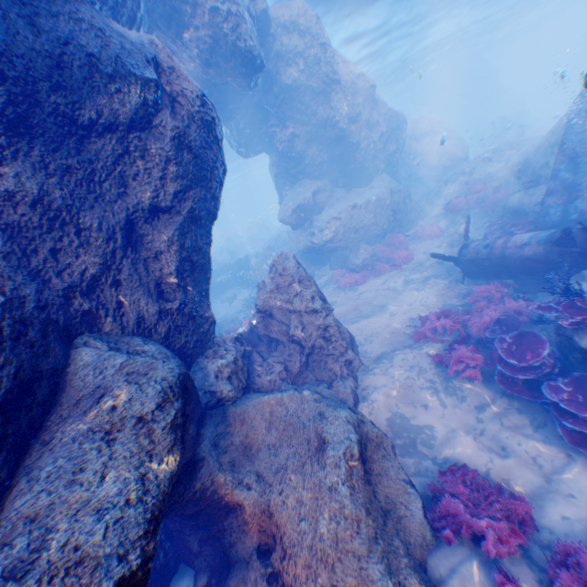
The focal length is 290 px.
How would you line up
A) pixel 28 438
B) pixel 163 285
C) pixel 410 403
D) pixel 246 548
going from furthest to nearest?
1. pixel 410 403
2. pixel 163 285
3. pixel 246 548
4. pixel 28 438

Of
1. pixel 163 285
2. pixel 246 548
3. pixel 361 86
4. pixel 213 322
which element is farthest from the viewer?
pixel 361 86

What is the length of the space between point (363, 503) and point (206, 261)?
18.2 ft

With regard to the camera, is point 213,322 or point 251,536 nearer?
point 251,536

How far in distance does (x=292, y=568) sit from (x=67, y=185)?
633 cm

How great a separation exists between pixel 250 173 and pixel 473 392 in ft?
200

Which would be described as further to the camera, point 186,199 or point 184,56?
point 184,56

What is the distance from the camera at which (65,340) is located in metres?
3.89

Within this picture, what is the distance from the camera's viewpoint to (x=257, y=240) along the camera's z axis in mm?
34156

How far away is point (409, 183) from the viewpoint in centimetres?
2680

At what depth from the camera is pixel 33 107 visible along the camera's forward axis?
158 inches

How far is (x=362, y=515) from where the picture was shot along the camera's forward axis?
4.16 meters

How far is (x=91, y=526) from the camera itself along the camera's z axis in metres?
2.46

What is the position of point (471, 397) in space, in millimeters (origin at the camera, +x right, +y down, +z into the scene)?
(4333, 2529, 7129)

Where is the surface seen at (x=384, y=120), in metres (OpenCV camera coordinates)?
(5.95, -11.28, 19.14)

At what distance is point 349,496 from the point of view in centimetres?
426

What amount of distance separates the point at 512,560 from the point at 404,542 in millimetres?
1605

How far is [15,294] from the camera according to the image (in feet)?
11.1

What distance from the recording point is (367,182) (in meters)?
18.9

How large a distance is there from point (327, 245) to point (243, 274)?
760cm

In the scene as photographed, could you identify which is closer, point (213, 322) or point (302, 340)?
point (213, 322)

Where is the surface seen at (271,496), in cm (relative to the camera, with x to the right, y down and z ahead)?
(-33, 315, 455)

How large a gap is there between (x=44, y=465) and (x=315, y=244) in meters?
14.5
